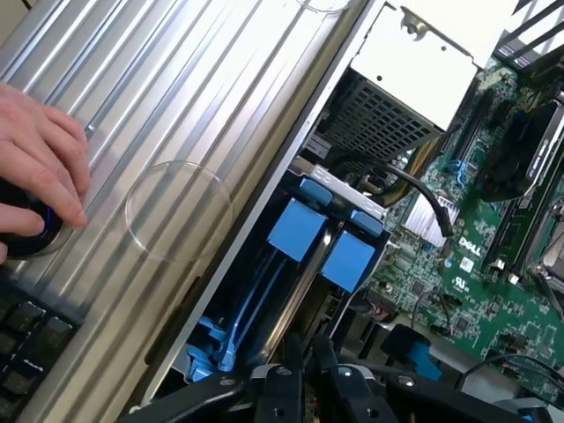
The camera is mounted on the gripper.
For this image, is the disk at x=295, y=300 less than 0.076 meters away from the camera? no
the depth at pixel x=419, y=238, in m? 0.336 meters
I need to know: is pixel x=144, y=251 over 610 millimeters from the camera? no
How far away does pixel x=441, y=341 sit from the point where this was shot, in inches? 13.7 inches
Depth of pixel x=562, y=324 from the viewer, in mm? 358 millimeters
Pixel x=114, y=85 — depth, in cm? 32.5 centimeters
